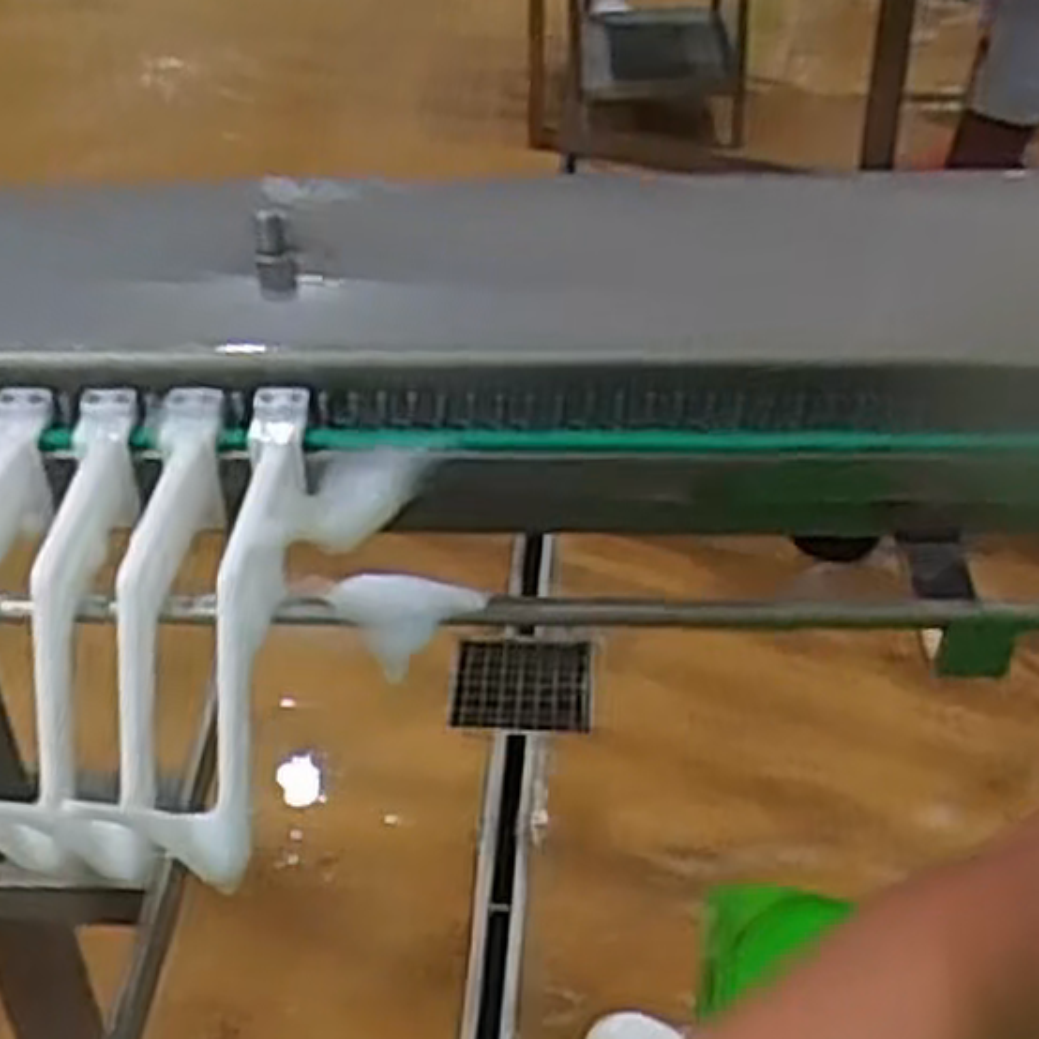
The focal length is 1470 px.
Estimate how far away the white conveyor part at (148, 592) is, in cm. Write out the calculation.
Edges: (216, 390), (117, 809)
Actual size ≈ 16.5 cm
Apparent size = sqrt((216 - 117)^2 + (809 - 390)^2) = 431 px
Distance = focal length * actual size / apparent size = 1470 * 16.5 / 431 = 56.3 cm
